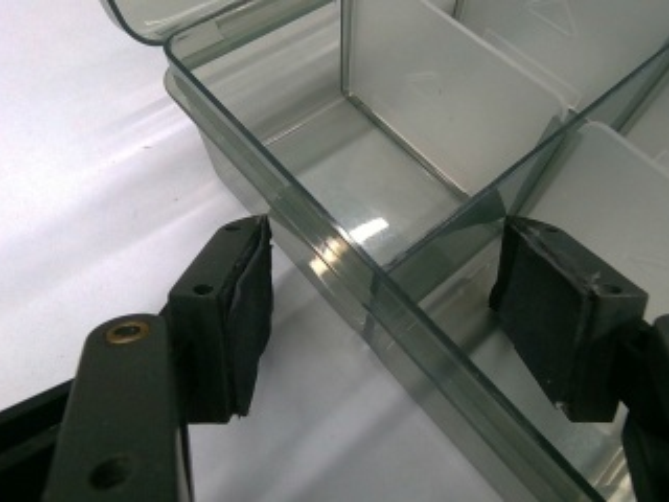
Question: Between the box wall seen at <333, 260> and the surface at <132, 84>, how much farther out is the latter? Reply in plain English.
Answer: The depth of the surface at <132, 84> exceeds that of the box wall seen at <333, 260> by 6.8 centimetres.

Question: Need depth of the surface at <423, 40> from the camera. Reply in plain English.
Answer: The distance between the camera and the surface at <423, 40> comes out to 9.9 centimetres.

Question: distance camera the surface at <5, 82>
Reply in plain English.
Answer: Measured from the camera, the surface at <5, 82> is 14.4 centimetres away.

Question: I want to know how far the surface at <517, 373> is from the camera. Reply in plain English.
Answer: The distance between the camera and the surface at <517, 373> comes out to 10.0 centimetres.

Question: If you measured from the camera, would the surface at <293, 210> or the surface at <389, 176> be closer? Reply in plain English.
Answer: Comparing how far the surface at <293, 210> and the surface at <389, 176> are from the camera, the nearer is the surface at <293, 210>.

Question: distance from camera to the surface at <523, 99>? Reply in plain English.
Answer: In this image, the depth of the surface at <523, 99> is roughly 8.7 centimetres.

